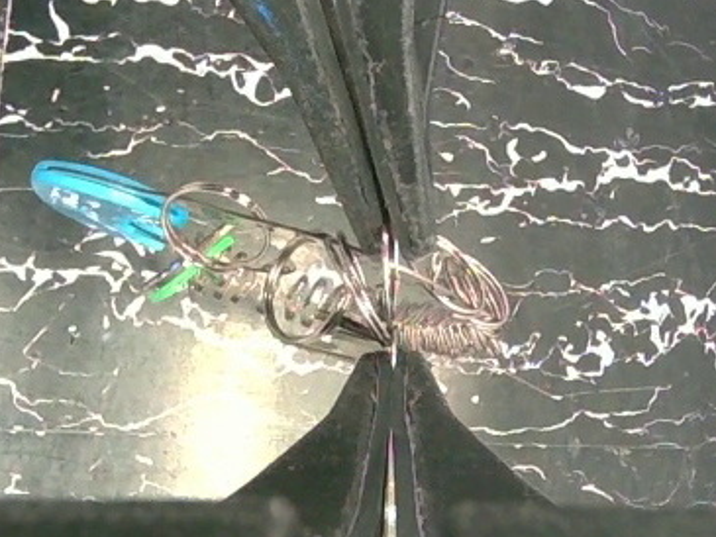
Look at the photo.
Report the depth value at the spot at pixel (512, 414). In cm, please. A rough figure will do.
Somewhere near 50 centimetres.
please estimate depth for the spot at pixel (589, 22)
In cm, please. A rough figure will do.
It's 53 centimetres away.
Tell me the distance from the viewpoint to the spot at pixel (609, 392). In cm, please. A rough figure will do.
It's about 52 centimetres away.
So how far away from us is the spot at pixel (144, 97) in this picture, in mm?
432 millimetres from the camera.
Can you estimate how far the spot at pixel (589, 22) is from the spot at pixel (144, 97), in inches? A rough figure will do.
Around 12 inches, point to point.
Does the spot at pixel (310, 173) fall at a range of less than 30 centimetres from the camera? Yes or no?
no
